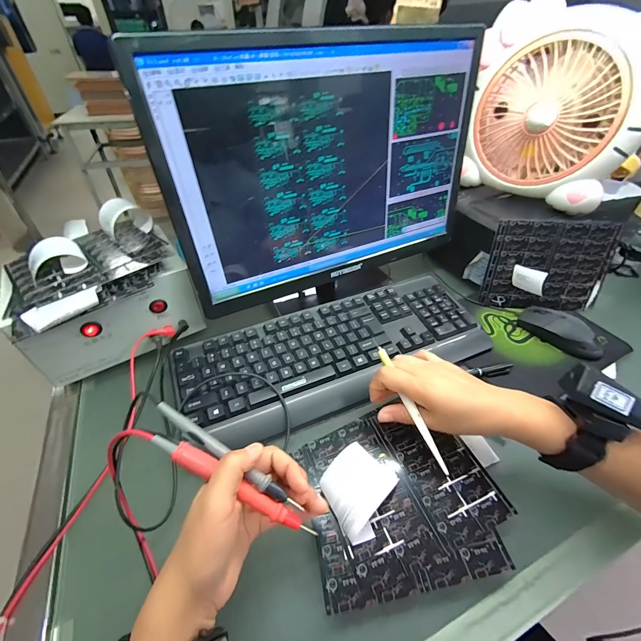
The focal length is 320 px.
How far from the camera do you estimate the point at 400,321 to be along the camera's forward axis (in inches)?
18.68

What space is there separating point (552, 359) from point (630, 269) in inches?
14.52

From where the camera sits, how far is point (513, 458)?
36.8 centimetres

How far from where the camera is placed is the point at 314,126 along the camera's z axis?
0.38 m

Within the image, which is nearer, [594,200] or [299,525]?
[299,525]

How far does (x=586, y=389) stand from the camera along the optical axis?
0.26 m

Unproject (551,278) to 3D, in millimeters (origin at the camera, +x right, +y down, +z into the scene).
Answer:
(380, -69, 522)

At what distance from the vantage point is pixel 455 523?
30.0cm

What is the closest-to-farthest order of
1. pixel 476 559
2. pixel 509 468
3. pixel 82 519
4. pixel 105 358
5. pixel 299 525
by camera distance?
pixel 299 525 → pixel 476 559 → pixel 82 519 → pixel 509 468 → pixel 105 358

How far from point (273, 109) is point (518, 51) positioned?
40.5 centimetres

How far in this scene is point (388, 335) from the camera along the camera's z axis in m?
0.46

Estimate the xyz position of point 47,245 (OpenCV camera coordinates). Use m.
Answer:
(-0.337, -0.093, 0.393)

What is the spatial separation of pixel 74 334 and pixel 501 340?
0.59 metres

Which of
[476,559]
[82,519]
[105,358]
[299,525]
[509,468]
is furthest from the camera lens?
[105,358]

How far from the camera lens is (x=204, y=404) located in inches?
14.71

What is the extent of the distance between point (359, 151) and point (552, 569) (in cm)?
49.6

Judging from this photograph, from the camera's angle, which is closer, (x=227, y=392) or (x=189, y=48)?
(x=189, y=48)

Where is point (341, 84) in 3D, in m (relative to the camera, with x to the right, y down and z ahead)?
(0.025, -0.272, 0.366)

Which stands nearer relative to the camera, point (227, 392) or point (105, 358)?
point (227, 392)

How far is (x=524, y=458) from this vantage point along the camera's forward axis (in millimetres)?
363

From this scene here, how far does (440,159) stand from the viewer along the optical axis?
0.48m

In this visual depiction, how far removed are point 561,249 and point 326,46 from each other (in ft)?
1.47

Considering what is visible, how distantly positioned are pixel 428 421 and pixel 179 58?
42.1cm
